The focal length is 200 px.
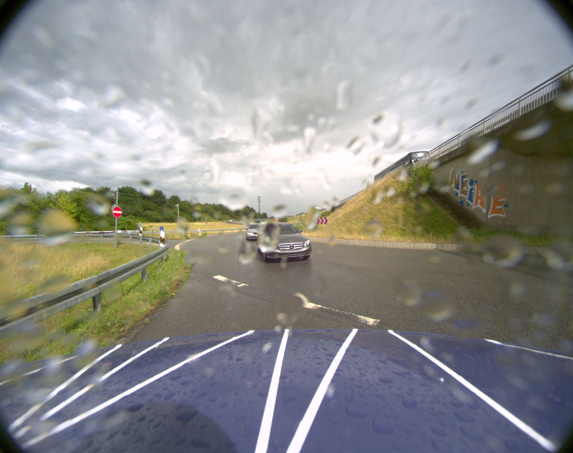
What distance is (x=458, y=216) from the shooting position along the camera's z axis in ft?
45.1

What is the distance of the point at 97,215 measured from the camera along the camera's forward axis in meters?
36.4

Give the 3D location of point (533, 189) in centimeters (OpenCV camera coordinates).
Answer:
(1484, -236, 1216)

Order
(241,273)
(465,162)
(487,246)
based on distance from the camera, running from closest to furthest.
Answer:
(241,273) → (487,246) → (465,162)

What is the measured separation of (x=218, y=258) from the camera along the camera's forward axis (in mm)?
9569

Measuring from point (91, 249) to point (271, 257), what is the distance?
548 inches

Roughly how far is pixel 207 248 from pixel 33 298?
7631 mm

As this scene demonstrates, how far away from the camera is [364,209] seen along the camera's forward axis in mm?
18447

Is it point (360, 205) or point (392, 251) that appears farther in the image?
point (360, 205)

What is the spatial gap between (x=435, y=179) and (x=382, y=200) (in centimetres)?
409

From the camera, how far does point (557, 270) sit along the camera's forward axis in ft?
18.9

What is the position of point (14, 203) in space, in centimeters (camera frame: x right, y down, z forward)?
(-4152, -385, 3054)

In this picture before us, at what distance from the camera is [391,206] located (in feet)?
54.7

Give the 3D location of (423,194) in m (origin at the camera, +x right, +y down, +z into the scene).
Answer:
(10.98, -2.78, 16.27)

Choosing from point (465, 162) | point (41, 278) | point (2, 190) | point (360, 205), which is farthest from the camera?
point (2, 190)

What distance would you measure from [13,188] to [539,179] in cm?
5993

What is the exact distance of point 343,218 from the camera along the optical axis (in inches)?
778

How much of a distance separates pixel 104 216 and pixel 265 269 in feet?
151

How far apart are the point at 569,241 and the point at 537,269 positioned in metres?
4.22

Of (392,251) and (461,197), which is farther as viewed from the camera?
(461,197)

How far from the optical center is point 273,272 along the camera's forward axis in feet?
22.0

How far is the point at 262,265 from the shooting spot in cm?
769

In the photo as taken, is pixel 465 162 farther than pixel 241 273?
Yes
